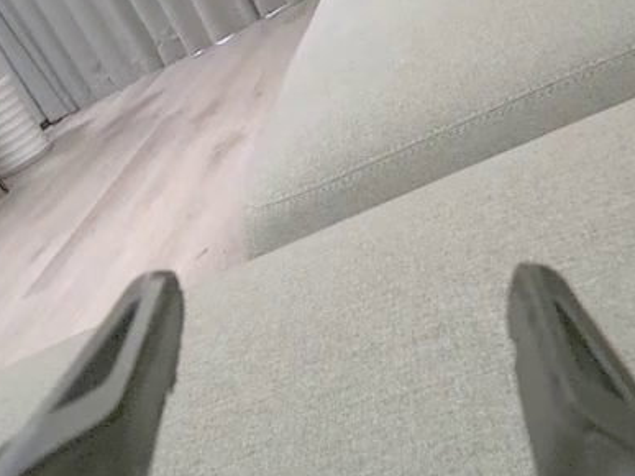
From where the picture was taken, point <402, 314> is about 35.0 cm away.
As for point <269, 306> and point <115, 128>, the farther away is point <115, 128>.
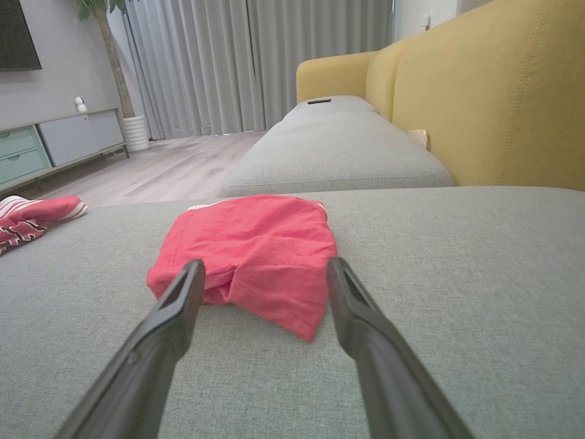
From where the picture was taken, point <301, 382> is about 19.0 cm away.
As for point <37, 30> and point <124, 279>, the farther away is point <37, 30>.
